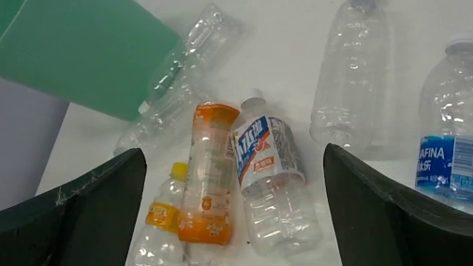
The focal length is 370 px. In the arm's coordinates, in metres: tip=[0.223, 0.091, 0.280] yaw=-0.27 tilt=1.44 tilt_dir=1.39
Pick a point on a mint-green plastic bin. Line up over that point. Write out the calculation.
Mint-green plastic bin: pixel (56, 30)
Where the gripper would land: (415, 242)
Error right in the picture ≈ -0.330 m
Error up in the picture ≈ 0.272 m
Picture right, in the arm's axes = (cos(yaw), sin(yaw)) = (cos(-0.27), sin(-0.27)) = (0.964, -0.267)
Picture up, in the arm's axes = (-sin(yaw), cos(yaw)) = (0.267, 0.964)
Move = error right × picture right + error up × picture up = -0.330 × (0.964, -0.267) + 0.272 × (0.267, 0.964) = (-0.245, 0.350) m
New position = tip + move = (0.223, 0.091) + (-0.245, 0.350) = (-0.022, 0.441) m
Length of the move = √((-0.245)² + 0.350²) = 0.427 m
Lined up before moving (within 0.02 m)? 0.427 ≥ 0.02, so no
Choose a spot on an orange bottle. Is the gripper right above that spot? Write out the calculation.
Orange bottle: pixel (206, 209)
Where the gripper would land: (415, 242)
Error right in the picture ≈ -0.203 m
Error up in the picture ≈ 0.053 m
Picture right, in the arm's axes = (cos(yaw), sin(yaw)) = (cos(-0.27), sin(-0.27)) = (0.964, -0.267)
Picture up, in the arm's axes = (-sin(yaw), cos(yaw)) = (0.267, 0.964)
Move = error right × picture right + error up × picture up = -0.203 × (0.964, -0.267) + 0.053 × (0.267, 0.964) = (-0.182, 0.105) m
New position = tip + move = (0.223, 0.091) + (-0.182, 0.105) = (0.041, 0.196) m
Length of the move = √((-0.182)² + 0.105²) = 0.210 m
Lined up (within 0.02 m)? 0.210 ≥ 0.02, so no
